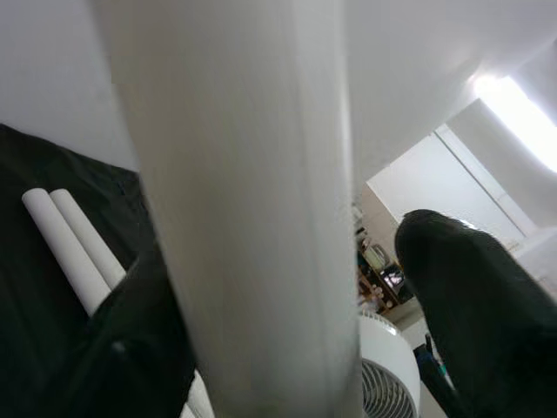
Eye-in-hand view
Taking 120 mm as the threshold, is the surface at <318, 374> beyond it from the camera? Answer in JSON. -> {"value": false}
Taking 52 mm as the threshold, is the surface at <338, 372> beyond it from the camera? Answer in JSON. -> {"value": true}
Taking 40 mm as the threshold, is the surface at <148, 84> beyond it from the camera? Answer in JSON. -> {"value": true}
Taking 30 mm as the threshold, is the surface at <334, 232> beyond it from the camera? Answer in JSON. -> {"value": true}
Taking 150 mm as the threshold, is the surface at <446, 230> beyond it from the camera? Answer in JSON. -> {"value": false}
Taking 30 mm as the threshold, is the surface at <182, 37> beyond it from the camera? Answer in JSON. -> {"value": true}
Say the depth of the surface at <478, 279>. I need it in millimeters. Answer in JSON. -> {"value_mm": 67}
Not the pixel distance, the real one: how far is the surface at <446, 230> from the surface at <478, 279>? I need it in millimeters. Answer in JSON. -> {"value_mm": 14}
